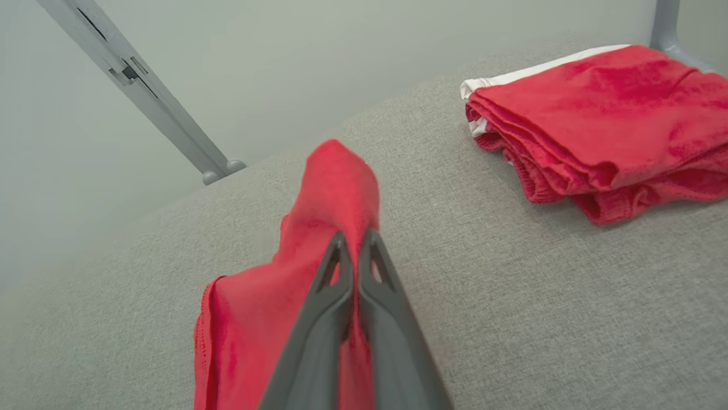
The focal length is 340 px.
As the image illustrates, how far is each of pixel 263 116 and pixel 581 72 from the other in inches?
22.90

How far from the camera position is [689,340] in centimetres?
16.5

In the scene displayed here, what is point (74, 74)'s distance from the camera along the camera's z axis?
1.950 feet

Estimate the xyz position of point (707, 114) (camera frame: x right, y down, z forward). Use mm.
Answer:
(203, -54, 208)

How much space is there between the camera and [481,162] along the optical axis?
0.29 meters

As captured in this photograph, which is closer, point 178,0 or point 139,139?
point 178,0

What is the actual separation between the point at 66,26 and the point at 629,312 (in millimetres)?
825

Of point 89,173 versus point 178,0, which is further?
point 89,173

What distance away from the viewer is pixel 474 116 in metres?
0.30

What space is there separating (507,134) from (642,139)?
74 millimetres

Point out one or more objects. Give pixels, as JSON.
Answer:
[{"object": "peak", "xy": [340, 187]}]

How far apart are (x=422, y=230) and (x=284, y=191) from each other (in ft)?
0.56

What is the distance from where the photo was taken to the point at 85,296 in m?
0.38

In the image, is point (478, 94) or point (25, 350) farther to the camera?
point (25, 350)

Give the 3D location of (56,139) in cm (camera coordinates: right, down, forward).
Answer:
(-64.0, -13.7, 66.4)

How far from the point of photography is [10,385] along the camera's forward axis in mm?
325

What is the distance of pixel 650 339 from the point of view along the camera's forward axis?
0.17m

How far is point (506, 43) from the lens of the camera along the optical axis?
684 millimetres
